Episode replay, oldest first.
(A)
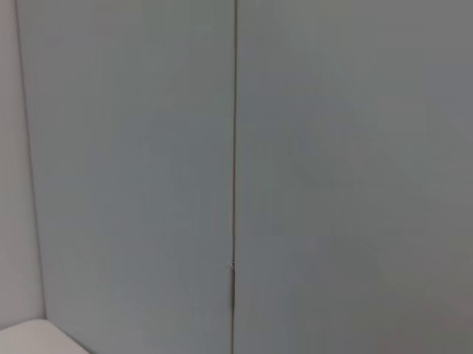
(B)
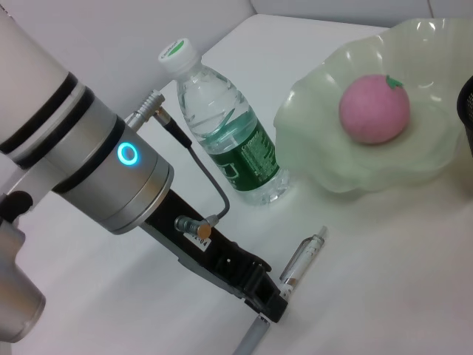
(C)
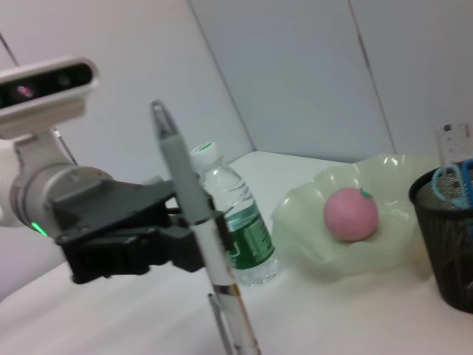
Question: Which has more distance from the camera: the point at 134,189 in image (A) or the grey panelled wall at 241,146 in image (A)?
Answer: Checking the grey panelled wall at 241,146 in image (A) against the point at 134,189 in image (A), the farther from the camera turns out to be the point at 134,189 in image (A).

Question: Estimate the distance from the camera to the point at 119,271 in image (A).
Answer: Along the camera's viewing axis, the point at 119,271 in image (A) is 0.556 meters out.

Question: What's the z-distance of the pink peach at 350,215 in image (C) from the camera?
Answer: The z-distance from the camera to the pink peach at 350,215 in image (C) is 0.511 meters.

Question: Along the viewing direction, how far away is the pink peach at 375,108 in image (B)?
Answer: Relative to the camera, the pink peach at 375,108 in image (B) sits at a depth of 0.400 meters.

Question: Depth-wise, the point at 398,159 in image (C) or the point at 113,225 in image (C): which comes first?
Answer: Of the point at 398,159 in image (C) and the point at 113,225 in image (C), the lower depth value goes to the point at 113,225 in image (C).

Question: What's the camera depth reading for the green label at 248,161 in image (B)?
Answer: The camera is separated from the green label at 248,161 in image (B) by 0.416 meters.

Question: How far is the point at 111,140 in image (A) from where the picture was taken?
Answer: Relative to the camera, the point at 111,140 in image (A) sits at a depth of 0.528 meters.

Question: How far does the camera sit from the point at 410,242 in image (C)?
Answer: The point at 410,242 in image (C) lies at roughly 0.430 meters from the camera.

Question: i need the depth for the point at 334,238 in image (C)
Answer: The distance from the camera to the point at 334,238 in image (C) comes out to 0.550 meters.

